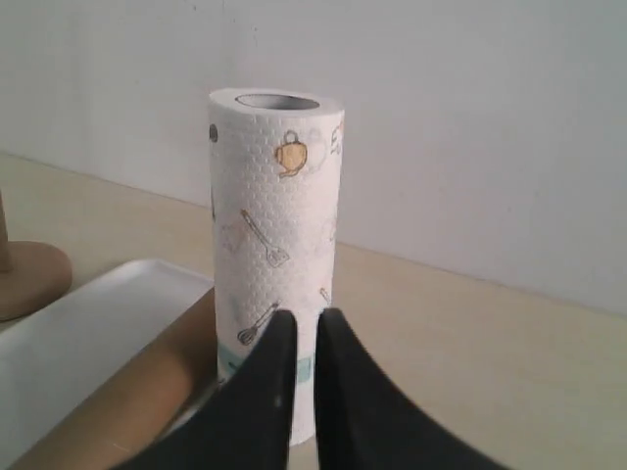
Q: Check: the tray at (89, 322) lies to the left of the end effector? Yes or no?
A: Yes
Q: Suppose you drive the end effector forward by 6 in. Would you still come up short of the tray at (89, 322)? Yes or no?
A: Yes
Q: how far in front of the tool tip is the roll at (275, 226), along the approach
Answer in inches. Tell me briefly.
A: 6.3 in.
Q: What's the sideways correction so the jaws line up with the roll at (275, 226)? Answer in inches. Tell me briefly.
A: Something like 0.7 in to the left.
